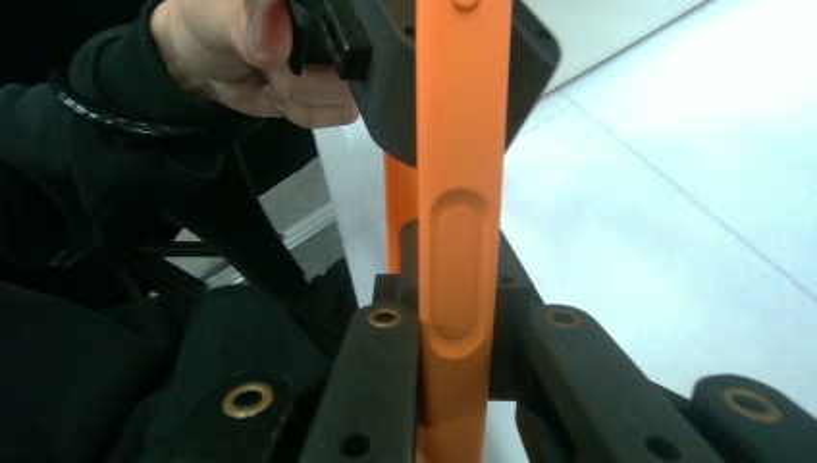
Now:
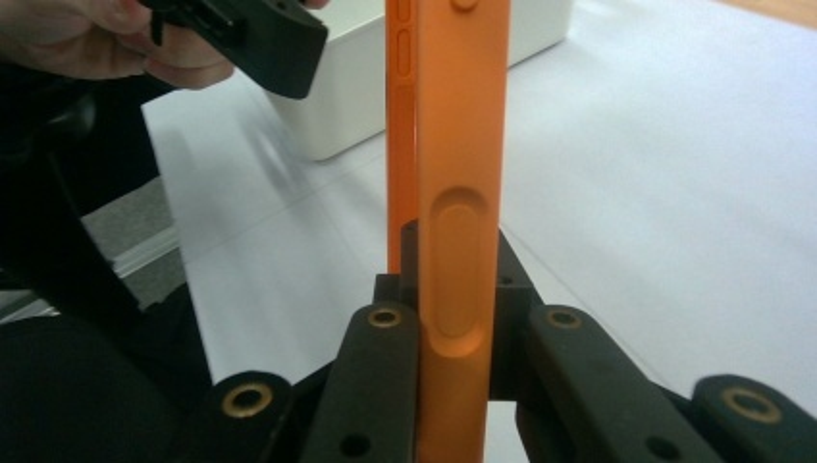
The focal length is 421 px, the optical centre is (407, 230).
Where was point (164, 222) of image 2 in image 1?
[321, 200]
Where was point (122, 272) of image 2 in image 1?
[289, 244]
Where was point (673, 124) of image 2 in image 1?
out of view
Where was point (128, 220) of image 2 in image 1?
[292, 199]
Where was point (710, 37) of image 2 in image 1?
out of view
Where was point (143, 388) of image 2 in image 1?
[312, 354]
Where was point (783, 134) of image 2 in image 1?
out of view
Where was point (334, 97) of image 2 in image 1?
hidden
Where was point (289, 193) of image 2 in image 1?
hidden
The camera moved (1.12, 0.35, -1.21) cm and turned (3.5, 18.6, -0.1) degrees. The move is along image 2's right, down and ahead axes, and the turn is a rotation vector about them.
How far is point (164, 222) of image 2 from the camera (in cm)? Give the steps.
In image 1: (321, 200)
Lens distortion: small
With the camera's turn undone = (321, 200) rotated by (-3.5, -18.6, 0.1) degrees = (163, 223)
Shift in x = 163 - 164 = -1 px, too small to triangulate
Estimated depth ≈ 128.9 cm
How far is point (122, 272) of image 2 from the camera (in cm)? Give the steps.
In image 1: (289, 244)
Lens distortion: small
With the camera's turn undone = (289, 244) rotated by (-3.5, -18.6, 0.1) degrees = (119, 274)
Shift in x = 119 - 122 = -3 px, too small to triangulate
Estimated depth ≈ 120.2 cm
